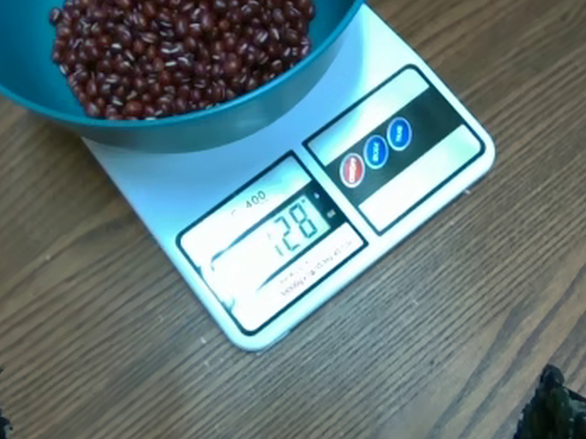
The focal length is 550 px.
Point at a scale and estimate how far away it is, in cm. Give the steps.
Pixel: (274, 211)
Endpoints: (166, 252), (421, 61)
Span in pixels = sqrt((421 - 166)^2 + (252 - 61)^2) = 319 px
Actual span: about 15.1 cm
Depth = focal length * actual span / span in pixels = 550 * 15.1 / 319 = 26.0 cm
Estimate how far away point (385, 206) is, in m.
0.248
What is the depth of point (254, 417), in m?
0.238
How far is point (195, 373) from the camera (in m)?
0.245
